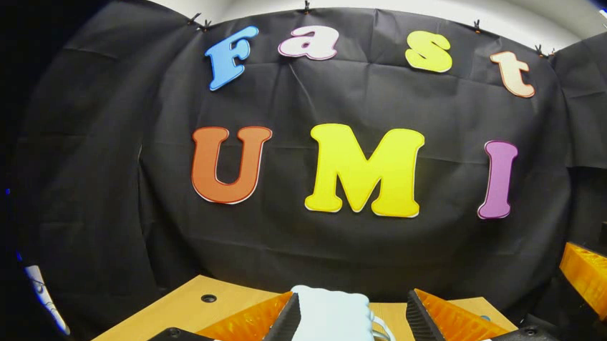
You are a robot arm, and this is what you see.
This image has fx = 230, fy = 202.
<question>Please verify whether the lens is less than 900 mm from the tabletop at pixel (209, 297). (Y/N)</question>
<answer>Y</answer>
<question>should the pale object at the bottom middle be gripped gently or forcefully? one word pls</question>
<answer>Gently</answer>
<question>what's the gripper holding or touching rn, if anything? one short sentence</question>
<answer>A pale blue-white object with a loop on its side sits between the jaws, but I can't tell if they're touching it.</answer>
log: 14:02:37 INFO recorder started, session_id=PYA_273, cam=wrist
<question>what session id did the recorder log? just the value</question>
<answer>PYA_273</answer>
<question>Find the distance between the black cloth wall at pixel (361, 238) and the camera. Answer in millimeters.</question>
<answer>approximately 609 mm</answer>
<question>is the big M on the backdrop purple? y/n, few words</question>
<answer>No, it's yellow.</answer>
